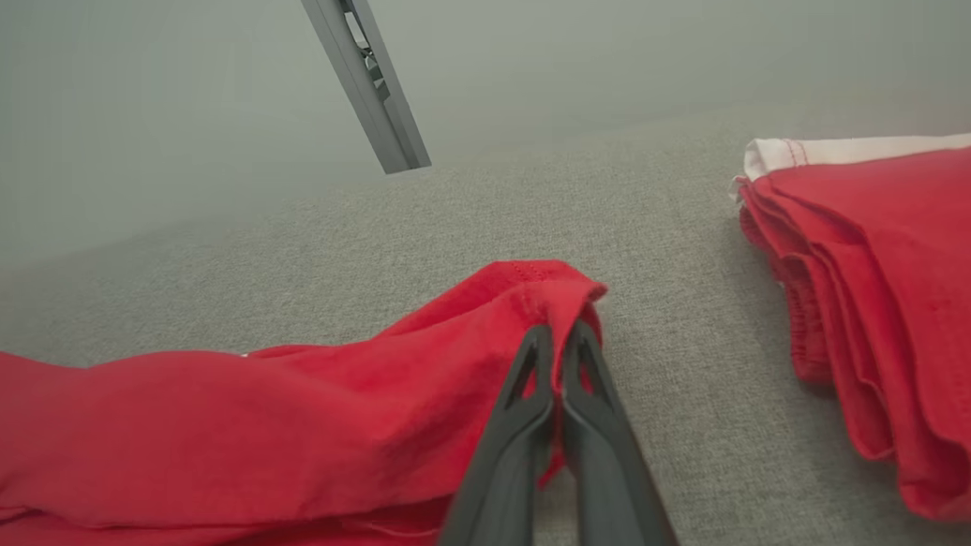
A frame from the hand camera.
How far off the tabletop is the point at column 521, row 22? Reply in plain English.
Its height is 3.4 centimeters.
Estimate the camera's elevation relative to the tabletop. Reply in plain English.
It's 13.4 centimeters up.
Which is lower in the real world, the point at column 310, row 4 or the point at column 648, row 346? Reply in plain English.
It's the point at column 648, row 346.
